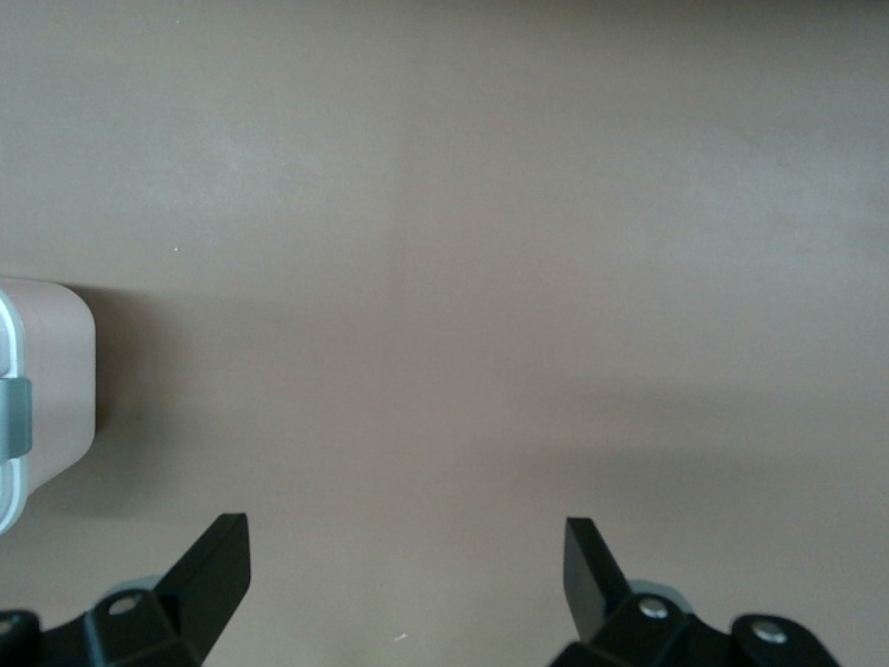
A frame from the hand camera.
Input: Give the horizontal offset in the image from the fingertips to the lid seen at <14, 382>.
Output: 32.4 cm to the left.
